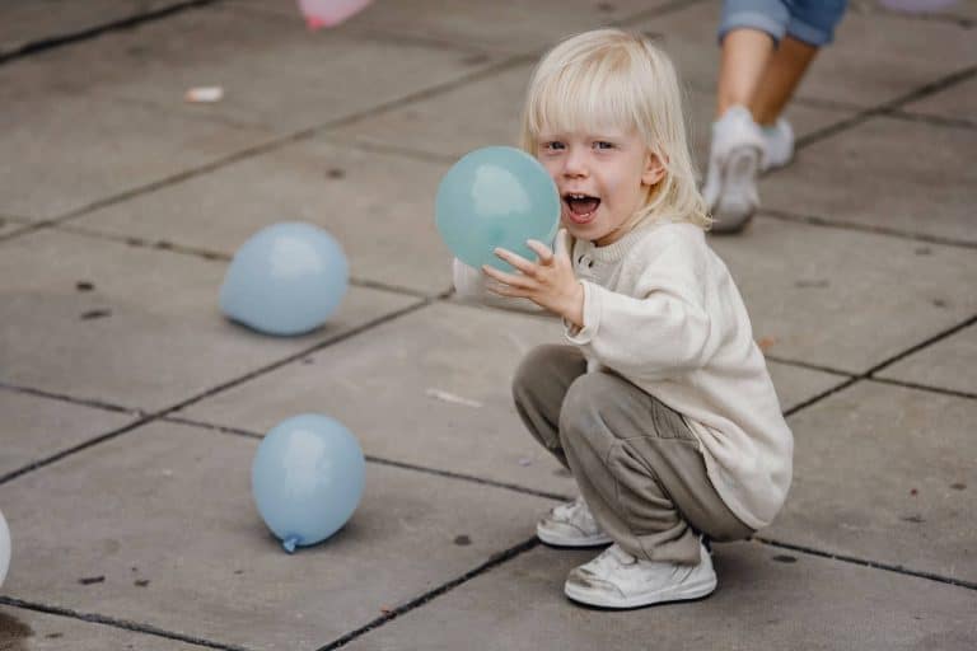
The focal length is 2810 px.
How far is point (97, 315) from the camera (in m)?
8.433
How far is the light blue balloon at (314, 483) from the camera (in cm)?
624.7
